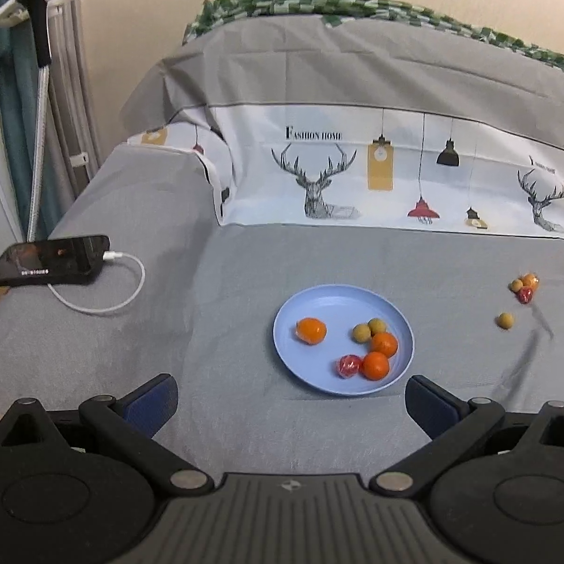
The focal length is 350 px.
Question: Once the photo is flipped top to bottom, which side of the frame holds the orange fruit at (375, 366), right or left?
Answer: right

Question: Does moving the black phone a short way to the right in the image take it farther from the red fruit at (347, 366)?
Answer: no

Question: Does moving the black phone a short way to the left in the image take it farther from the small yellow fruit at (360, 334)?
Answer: yes

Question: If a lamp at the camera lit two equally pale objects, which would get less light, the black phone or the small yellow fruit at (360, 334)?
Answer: the small yellow fruit

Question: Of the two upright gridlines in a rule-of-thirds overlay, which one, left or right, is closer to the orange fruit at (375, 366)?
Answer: right

